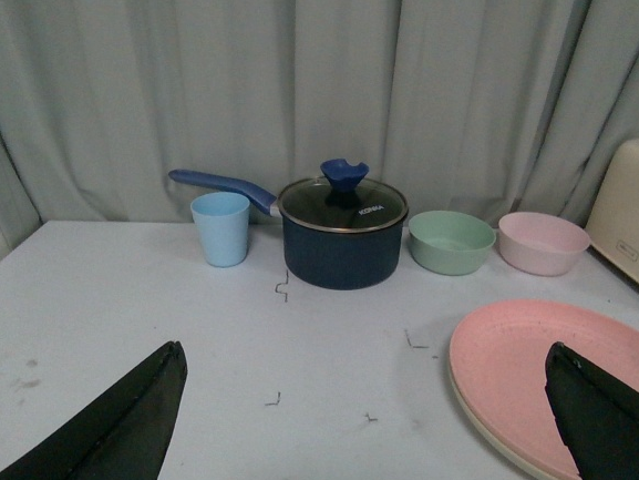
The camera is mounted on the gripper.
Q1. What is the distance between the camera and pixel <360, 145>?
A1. 62.1 centimetres

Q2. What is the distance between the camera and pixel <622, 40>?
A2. 55.0 centimetres

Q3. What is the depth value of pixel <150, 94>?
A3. 58.1 centimetres

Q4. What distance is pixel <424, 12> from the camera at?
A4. 52.2 centimetres

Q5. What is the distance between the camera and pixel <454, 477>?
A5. 33.9 centimetres

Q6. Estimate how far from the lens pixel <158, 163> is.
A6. 63.5 centimetres

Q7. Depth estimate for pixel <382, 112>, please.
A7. 59.5 centimetres

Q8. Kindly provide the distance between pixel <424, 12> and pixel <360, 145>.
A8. 17.9 centimetres

